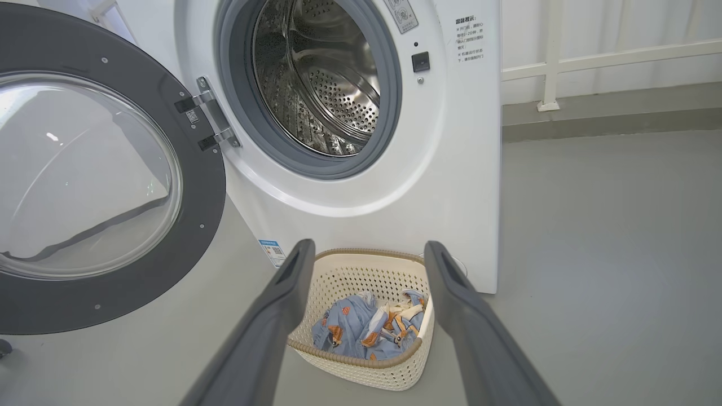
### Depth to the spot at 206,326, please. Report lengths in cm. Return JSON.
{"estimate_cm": 68.9}

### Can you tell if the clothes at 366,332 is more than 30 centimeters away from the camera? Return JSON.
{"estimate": true}

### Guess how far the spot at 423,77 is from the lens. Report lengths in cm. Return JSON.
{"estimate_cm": 36.7}

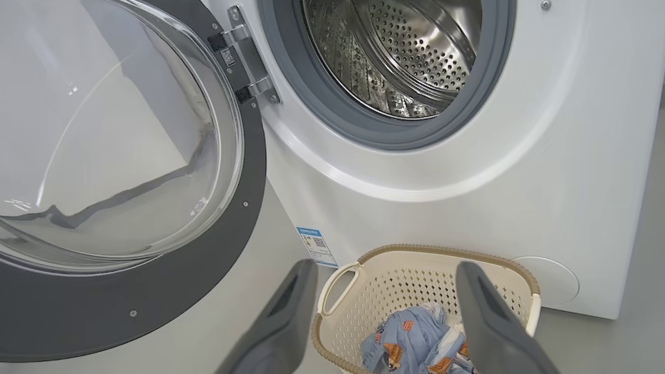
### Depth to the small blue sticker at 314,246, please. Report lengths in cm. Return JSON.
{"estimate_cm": 75.5}

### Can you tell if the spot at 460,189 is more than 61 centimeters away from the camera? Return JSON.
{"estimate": false}

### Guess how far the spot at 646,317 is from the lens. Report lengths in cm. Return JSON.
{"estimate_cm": 43.8}

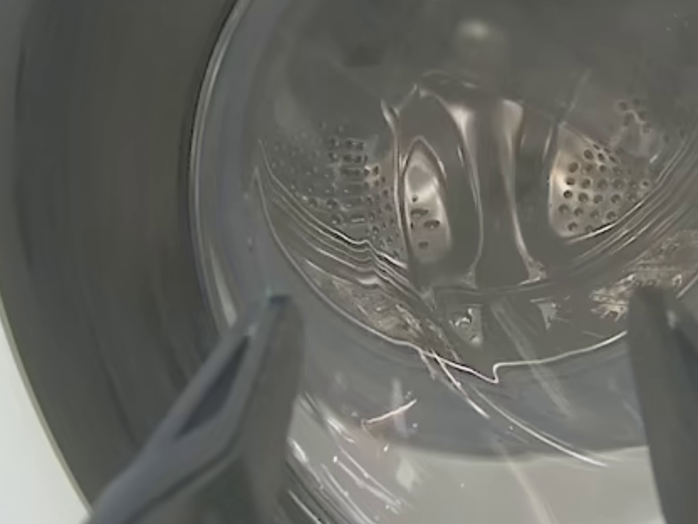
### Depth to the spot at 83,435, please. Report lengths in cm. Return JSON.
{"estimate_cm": 40.4}

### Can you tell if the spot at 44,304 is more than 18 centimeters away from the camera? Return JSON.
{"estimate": true}

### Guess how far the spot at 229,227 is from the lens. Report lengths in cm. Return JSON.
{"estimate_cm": 39.8}

